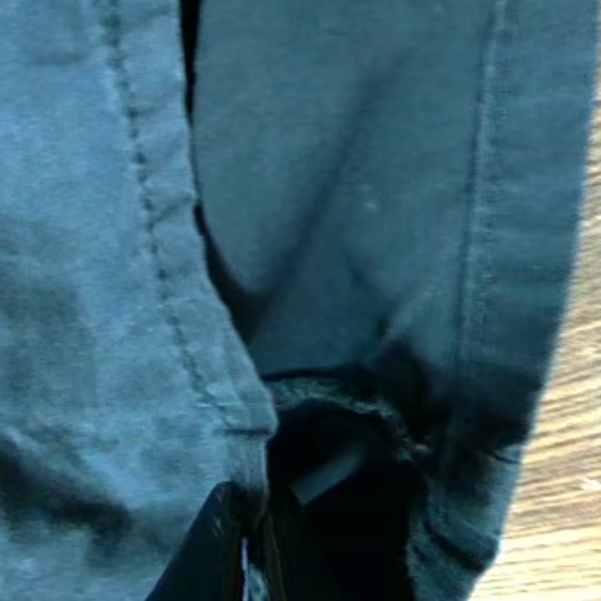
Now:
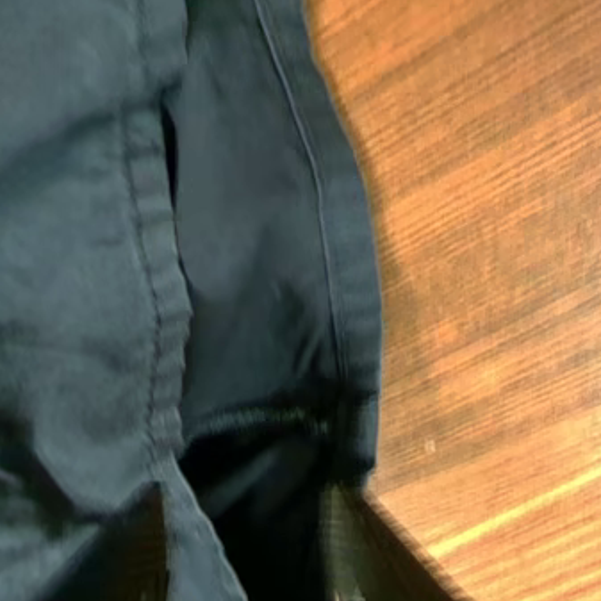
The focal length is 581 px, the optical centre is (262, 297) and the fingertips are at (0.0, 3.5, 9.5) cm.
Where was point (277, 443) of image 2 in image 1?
[354, 444]
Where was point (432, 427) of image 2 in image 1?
out of view
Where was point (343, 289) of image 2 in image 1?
[499, 217]
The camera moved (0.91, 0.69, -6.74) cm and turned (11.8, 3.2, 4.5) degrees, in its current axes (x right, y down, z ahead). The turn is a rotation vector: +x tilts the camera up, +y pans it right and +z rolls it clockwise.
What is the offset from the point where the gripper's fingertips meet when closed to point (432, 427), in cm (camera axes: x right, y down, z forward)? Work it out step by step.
Same point in image 1: out of view, so can't triangulate
Depth by eye ≈ 16.2 cm
Right of the camera = (x - centre x) · depth / focal length = (432 - 262) · 16.2 / 581 = 4.7 cm
Down from the camera = (y - centre y) · depth / focal length = (427 - 297) · 16.2 / 581 = 3.6 cm
From the fingertips = (right, down, depth) - fingertips = (4.7, 3.6, 16.2) - (0.0, 3.5, 9.5) = (4.7, 0.1, 6.7) cm
Would the fingertips close on that exact spot? no
